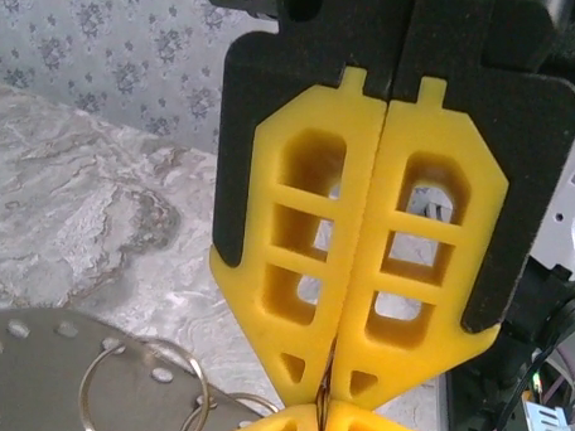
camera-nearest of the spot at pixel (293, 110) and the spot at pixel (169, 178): spot at pixel (293, 110)
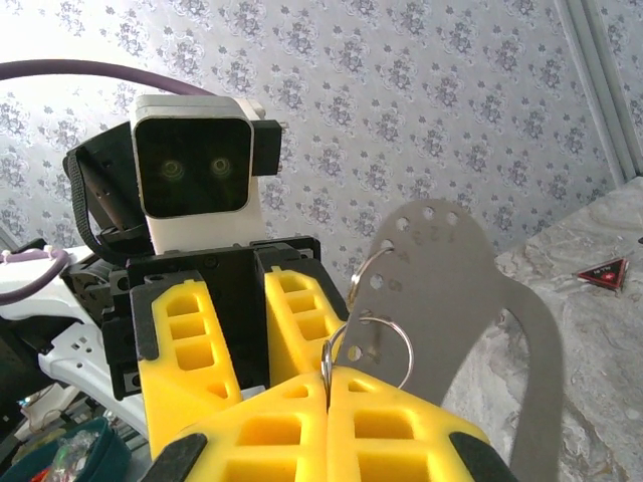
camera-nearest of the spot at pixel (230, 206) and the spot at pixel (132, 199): spot at pixel (230, 206)
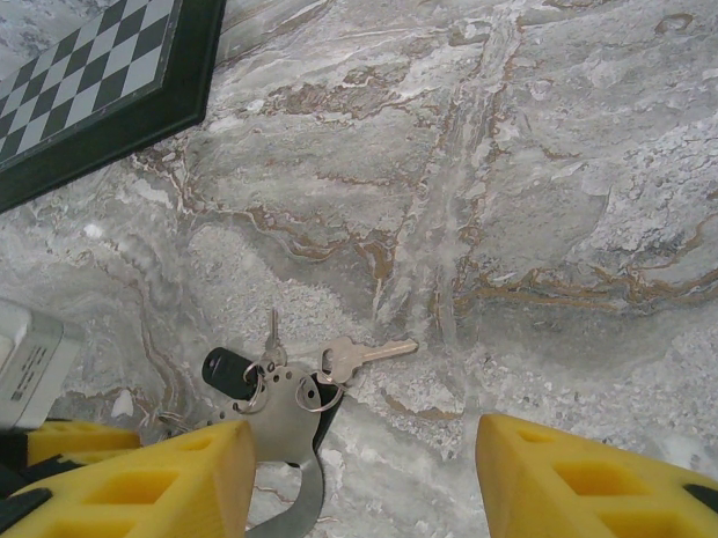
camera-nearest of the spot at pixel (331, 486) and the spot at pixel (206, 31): spot at pixel (331, 486)
